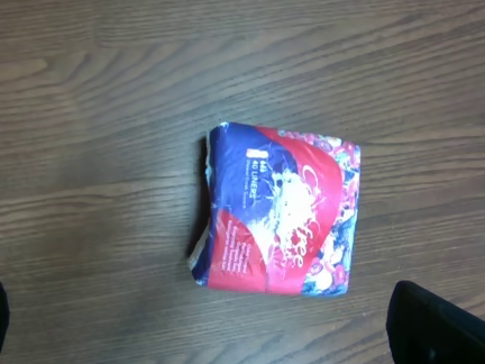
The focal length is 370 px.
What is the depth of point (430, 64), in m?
0.37
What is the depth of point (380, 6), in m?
0.37
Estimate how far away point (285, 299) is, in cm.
34.0
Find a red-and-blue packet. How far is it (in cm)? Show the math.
Location: (275, 244)
Edge pixels: (266, 292), (288, 132)
Size in pixels = √((288 - 266)² + (292 - 132)²) = 162 px
True size ≈ 12.9 cm
Depth = focal length × true size / size in pixels = 370 × 12.9 / 162 = 29.5 cm
